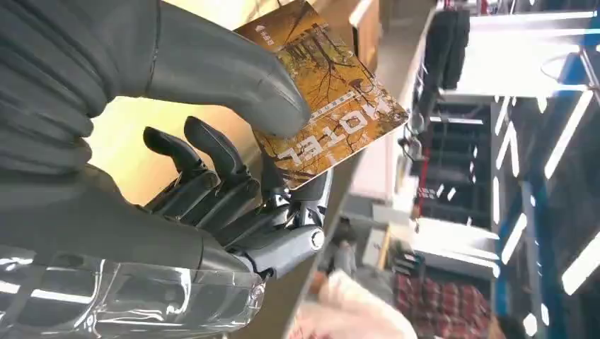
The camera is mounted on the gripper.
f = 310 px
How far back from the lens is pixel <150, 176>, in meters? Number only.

0.420

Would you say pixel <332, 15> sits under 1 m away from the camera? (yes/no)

yes

